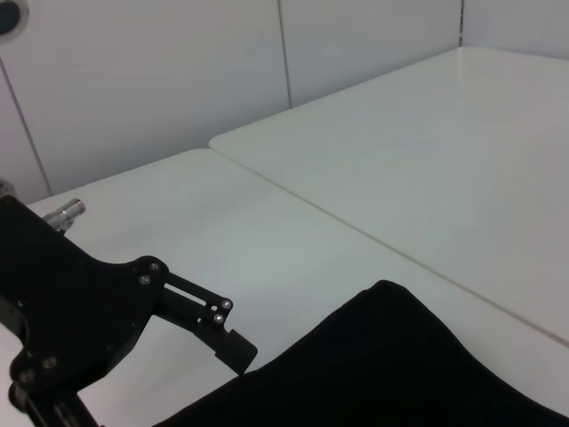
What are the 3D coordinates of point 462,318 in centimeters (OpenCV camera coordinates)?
(13.6, 8.2, 42.7)

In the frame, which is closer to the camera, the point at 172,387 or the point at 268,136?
the point at 172,387

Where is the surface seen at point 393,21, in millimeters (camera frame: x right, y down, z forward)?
(186, -348, 977)

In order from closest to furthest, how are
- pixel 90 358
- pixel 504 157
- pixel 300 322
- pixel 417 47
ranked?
pixel 90 358 < pixel 300 322 < pixel 504 157 < pixel 417 47

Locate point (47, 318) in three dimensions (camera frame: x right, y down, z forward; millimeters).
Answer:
(-113, 48, 253)

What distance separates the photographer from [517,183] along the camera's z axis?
0.60m

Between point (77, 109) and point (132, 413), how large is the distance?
1.680 ft

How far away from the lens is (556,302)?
1.409ft

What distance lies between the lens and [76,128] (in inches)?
30.54

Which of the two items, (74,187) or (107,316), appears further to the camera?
(74,187)

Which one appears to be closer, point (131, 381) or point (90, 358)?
point (90, 358)

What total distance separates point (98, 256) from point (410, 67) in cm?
70.8

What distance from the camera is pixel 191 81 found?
0.83 metres

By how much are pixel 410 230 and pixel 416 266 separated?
0.200ft

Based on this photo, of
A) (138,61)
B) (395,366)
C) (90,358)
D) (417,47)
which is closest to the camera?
(90,358)

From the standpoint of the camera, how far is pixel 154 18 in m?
0.76

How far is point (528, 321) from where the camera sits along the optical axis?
0.42 m

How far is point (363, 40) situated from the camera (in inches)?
37.88

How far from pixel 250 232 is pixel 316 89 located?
45.7 centimetres

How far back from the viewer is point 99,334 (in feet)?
0.84

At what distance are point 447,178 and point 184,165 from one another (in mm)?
360

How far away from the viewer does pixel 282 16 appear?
0.86 metres

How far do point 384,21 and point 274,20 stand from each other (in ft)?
0.74
